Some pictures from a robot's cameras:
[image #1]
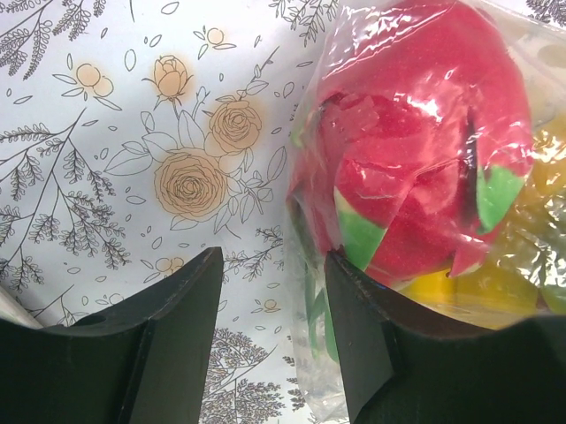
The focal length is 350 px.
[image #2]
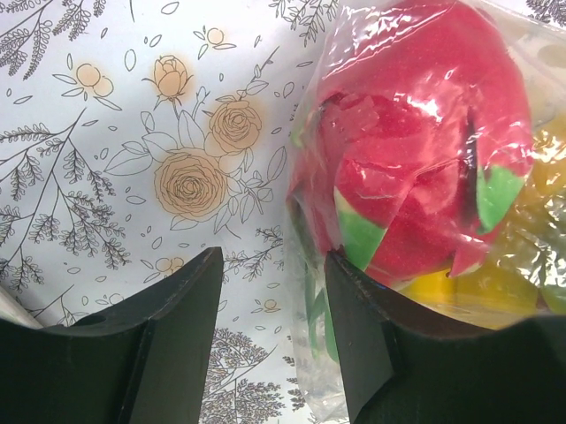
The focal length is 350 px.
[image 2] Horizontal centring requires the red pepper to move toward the left.
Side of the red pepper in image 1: right.
